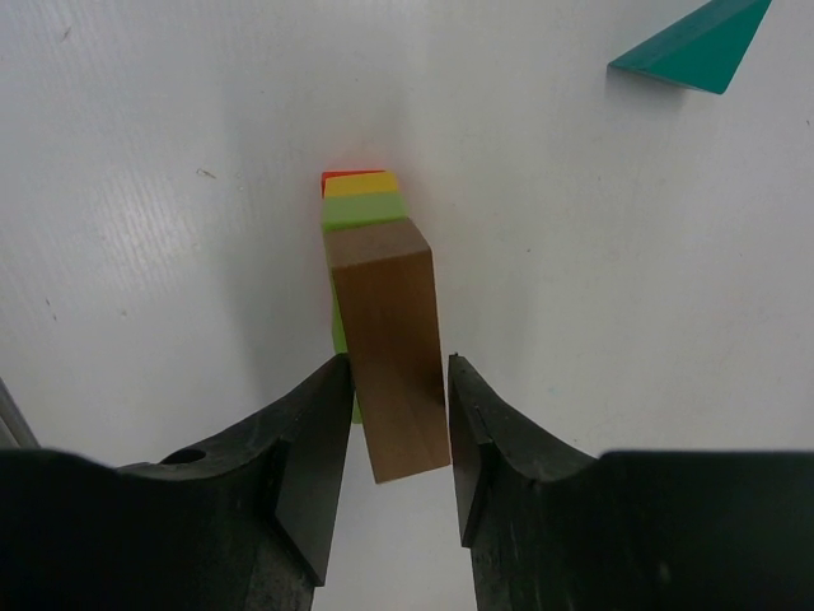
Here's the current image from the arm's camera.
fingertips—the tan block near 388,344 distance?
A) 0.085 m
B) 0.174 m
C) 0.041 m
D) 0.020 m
D
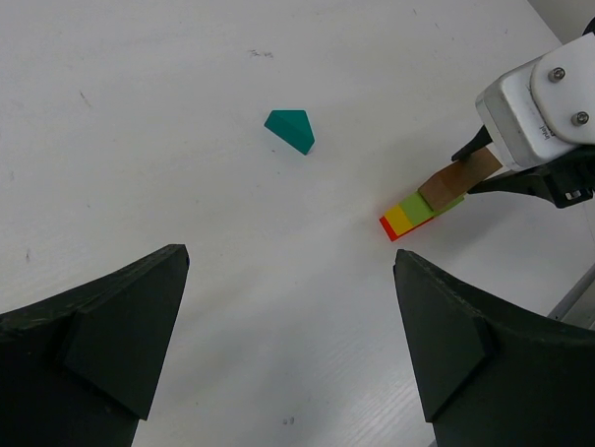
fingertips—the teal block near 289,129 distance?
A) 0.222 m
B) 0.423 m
A
